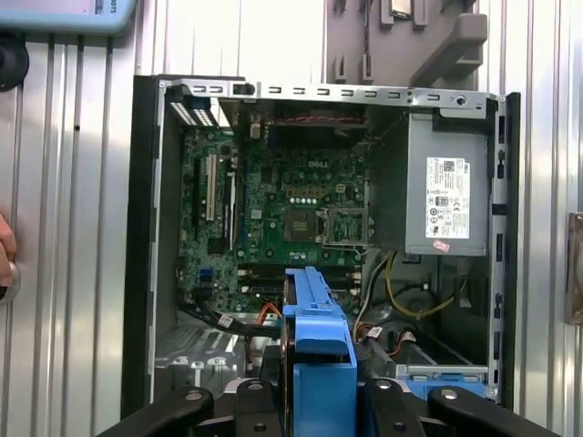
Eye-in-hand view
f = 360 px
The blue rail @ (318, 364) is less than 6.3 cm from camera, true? no
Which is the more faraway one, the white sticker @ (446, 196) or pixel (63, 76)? pixel (63, 76)
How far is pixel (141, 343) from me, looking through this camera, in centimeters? 32.1 cm
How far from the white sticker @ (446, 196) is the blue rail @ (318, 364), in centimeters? 27.6 cm
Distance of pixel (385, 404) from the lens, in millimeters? 103 mm
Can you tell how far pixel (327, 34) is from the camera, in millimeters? 502 mm
